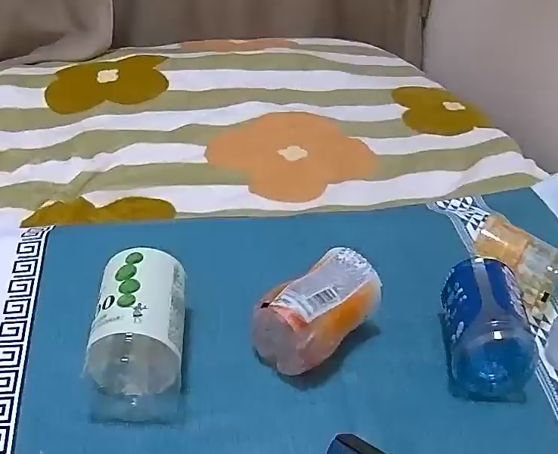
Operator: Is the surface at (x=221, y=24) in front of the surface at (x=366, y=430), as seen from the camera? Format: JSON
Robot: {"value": false}
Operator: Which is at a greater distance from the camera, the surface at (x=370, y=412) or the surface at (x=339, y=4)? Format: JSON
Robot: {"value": "surface at (x=339, y=4)"}
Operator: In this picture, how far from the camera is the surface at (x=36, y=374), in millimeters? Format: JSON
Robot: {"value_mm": 368}
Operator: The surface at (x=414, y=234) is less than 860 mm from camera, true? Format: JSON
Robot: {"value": true}
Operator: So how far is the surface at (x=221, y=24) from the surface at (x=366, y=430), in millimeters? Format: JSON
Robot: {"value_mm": 1395}
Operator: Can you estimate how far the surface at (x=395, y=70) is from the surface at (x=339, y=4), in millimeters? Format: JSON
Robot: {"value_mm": 383}
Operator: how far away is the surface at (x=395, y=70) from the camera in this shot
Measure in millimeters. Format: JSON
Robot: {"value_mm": 1357}
